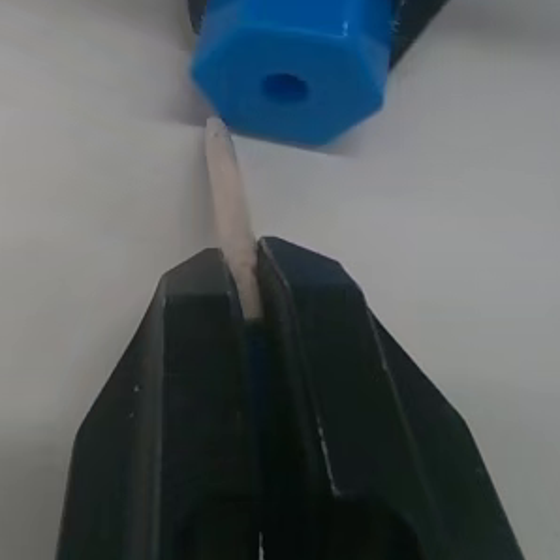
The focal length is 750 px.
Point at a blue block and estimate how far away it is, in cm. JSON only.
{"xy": [292, 61], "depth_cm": 11.0}
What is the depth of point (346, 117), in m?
0.118
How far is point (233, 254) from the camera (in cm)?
10.2
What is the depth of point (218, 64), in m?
0.114
